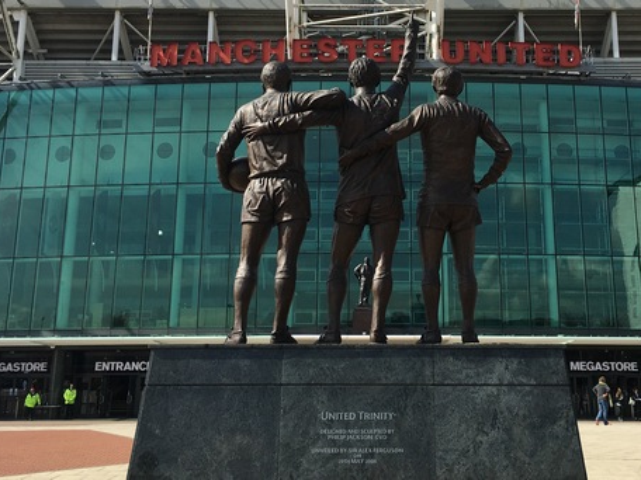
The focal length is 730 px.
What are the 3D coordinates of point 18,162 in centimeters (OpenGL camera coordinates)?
(-1414, 368, -3592)

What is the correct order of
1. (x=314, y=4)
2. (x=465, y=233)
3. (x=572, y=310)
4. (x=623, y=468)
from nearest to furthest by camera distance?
(x=465, y=233), (x=623, y=468), (x=572, y=310), (x=314, y=4)

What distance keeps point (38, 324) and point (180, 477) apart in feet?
93.6

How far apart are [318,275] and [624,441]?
16652mm

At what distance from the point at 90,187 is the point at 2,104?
6.57 m

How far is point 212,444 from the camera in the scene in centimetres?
741

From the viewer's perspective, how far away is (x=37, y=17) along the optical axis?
41.5 meters

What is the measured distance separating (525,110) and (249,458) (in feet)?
96.3

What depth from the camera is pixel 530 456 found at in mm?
7116

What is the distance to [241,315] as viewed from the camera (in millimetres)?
8489

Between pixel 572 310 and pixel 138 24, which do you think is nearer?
pixel 572 310

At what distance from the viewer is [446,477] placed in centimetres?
711

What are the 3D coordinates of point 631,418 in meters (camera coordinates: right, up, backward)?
(13.86, -7.99, -31.69)

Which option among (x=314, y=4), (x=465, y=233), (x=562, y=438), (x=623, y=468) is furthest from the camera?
(x=314, y=4)

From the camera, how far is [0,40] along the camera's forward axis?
4444 cm

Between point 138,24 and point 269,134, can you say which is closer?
point 269,134

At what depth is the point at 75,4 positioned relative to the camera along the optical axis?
132 feet

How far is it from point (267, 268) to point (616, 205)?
631 inches

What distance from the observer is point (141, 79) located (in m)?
35.3

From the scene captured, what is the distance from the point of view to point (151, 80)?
35.3m

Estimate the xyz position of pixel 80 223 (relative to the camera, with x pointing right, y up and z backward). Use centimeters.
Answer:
(-1080, 73, -3428)

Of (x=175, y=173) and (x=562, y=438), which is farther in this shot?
(x=175, y=173)

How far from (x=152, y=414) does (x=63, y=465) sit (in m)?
6.82
